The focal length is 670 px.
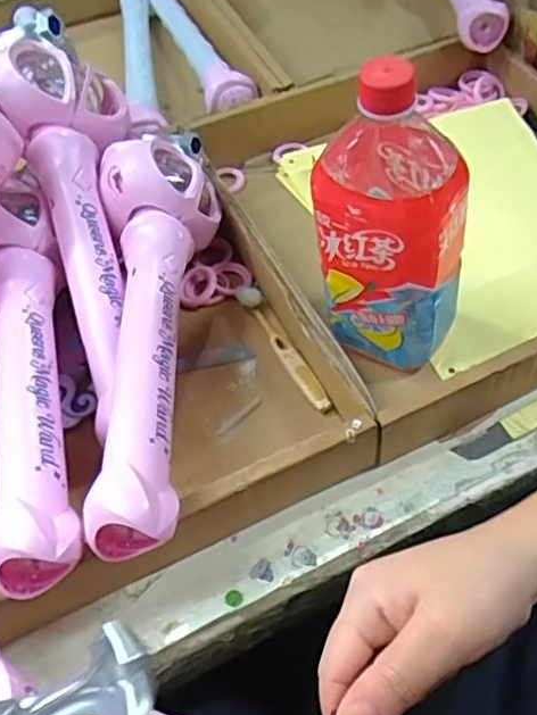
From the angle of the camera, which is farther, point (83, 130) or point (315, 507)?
point (83, 130)

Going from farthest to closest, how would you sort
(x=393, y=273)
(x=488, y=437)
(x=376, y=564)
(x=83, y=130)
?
(x=83, y=130) → (x=488, y=437) → (x=393, y=273) → (x=376, y=564)

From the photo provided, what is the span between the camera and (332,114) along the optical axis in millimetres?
665

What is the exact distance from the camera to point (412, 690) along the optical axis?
9.97 inches

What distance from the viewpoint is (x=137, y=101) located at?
26.65 inches

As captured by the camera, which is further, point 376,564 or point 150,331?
point 150,331

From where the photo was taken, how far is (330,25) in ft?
2.720

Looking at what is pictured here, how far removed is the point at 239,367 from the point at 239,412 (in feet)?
0.138

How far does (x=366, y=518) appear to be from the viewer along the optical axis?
442 mm

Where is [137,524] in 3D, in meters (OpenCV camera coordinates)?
(-0.067, 0.086, 0.349)

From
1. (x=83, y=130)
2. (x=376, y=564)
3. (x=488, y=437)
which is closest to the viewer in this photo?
(x=376, y=564)

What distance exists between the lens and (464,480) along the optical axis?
17.80 inches

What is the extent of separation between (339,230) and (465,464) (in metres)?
0.187

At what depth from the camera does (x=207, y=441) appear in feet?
1.592

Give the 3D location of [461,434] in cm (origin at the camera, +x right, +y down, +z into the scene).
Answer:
(14.0, 5.6, 47.1)

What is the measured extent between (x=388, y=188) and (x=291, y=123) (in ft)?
0.760

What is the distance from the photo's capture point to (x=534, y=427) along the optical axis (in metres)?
0.465

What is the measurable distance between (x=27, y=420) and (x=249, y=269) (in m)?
0.237

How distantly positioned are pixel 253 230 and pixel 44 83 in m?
0.189

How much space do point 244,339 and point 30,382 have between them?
17.1 centimetres

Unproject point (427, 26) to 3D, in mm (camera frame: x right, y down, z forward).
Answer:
(186, -384, 779)

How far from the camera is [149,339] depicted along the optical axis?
1.445 ft
